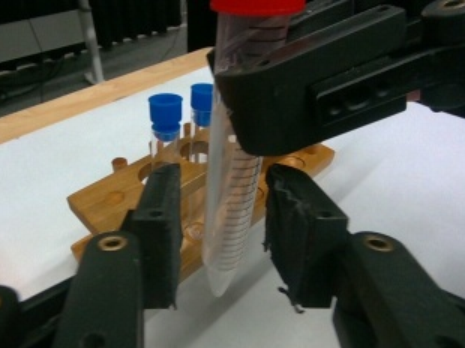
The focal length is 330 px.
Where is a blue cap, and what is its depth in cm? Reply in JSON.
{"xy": [165, 102], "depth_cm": 15.4}
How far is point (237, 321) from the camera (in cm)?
20.2
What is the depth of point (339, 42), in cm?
6.3
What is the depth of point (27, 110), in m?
0.43
